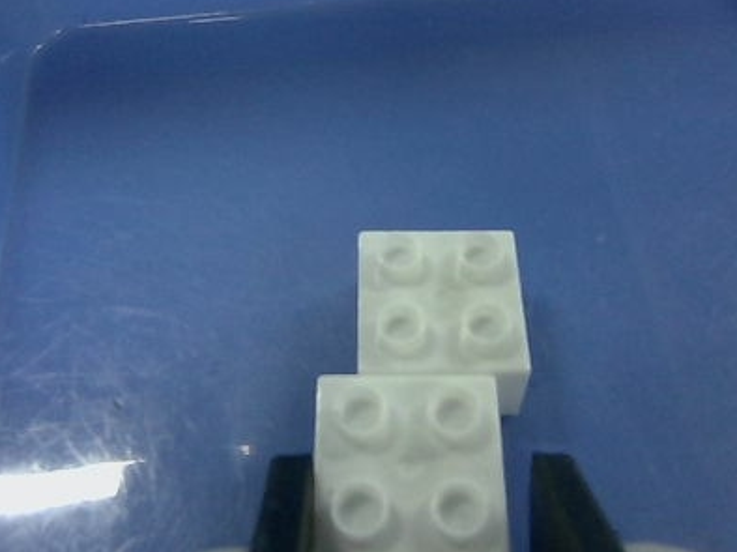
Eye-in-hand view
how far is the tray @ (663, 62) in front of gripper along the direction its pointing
Around 83 mm to go.
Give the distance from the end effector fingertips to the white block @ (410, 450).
20 mm away.
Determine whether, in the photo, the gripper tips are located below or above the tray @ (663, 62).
The gripper tips appear below the tray @ (663, 62) in the photo.
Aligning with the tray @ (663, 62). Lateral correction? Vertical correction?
71 mm to the right and 87 mm up.
